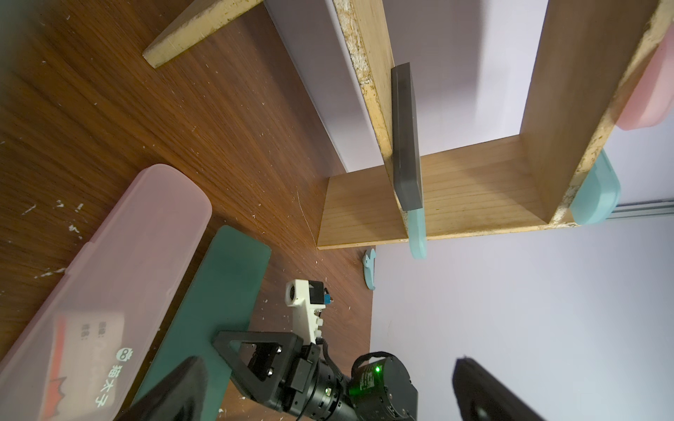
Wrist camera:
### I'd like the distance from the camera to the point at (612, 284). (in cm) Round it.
around 67 centimetres

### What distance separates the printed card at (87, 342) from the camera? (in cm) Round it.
around 17 centimetres

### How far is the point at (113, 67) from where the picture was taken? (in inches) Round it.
around 9 inches

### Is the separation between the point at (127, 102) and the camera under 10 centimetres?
no

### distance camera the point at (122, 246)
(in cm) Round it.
around 20 centimetres

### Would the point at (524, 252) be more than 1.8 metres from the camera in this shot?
no

